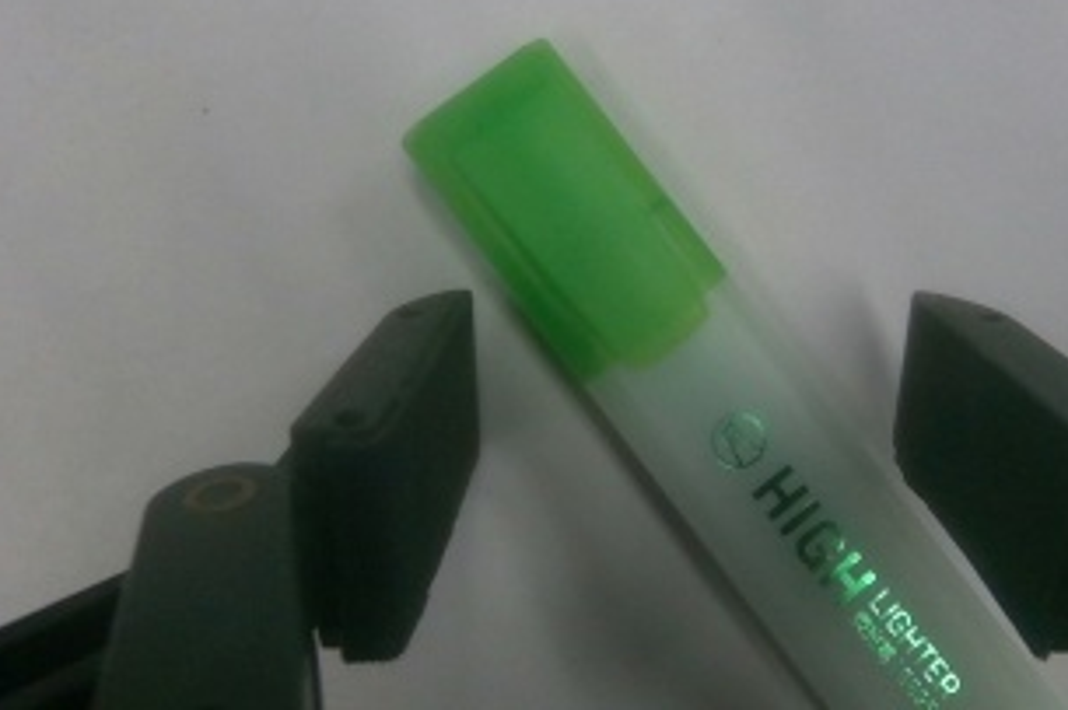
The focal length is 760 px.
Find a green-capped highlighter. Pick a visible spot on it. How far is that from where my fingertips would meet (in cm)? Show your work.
Where the fingertips would meet: at (678, 334), depth ~ 11.2 cm
Green-capped highlighter: at (891, 634), depth ~ 9.5 cm
Forward = object depth - fingertip depth = 9.5 - 11.2 = -1.7 cm
Right of the fingertips ~ 2.5 cm
Down from the fingertips ~ 3.7 cm
Distance = sqrt(forward**2 + right**2 + down**2) = sqrt((-1.7)**2 + 2.5**2 + 3.7**2) = 4.8 cm
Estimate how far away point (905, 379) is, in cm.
9.4
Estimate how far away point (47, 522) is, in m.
0.10
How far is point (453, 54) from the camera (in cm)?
10.9
